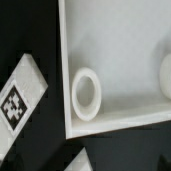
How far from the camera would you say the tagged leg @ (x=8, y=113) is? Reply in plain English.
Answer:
From the viewpoint of this photo, the tagged leg @ (x=8, y=113) is 165 mm away.
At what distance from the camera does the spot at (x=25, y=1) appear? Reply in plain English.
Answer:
The range from the camera to the spot at (x=25, y=1) is 187 mm.
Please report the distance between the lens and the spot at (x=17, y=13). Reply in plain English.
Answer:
In this image, the depth of the spot at (x=17, y=13) is roughly 186 mm.
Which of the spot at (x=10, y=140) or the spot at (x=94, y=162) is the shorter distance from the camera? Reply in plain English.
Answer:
Between the spot at (x=10, y=140) and the spot at (x=94, y=162), the one that comes first in depth is the spot at (x=10, y=140).
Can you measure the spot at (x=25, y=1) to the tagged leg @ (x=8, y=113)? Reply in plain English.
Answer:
The segment joining the spot at (x=25, y=1) and the tagged leg @ (x=8, y=113) has a length of 76 mm.
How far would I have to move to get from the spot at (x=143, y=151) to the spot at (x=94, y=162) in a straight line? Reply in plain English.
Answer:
The spot at (x=143, y=151) and the spot at (x=94, y=162) are 67 mm apart.
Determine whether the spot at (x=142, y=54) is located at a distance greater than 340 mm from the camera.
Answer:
no
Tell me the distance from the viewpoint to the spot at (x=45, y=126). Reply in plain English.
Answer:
Seen from the camera, the spot at (x=45, y=126) lies at a depth of 198 mm.
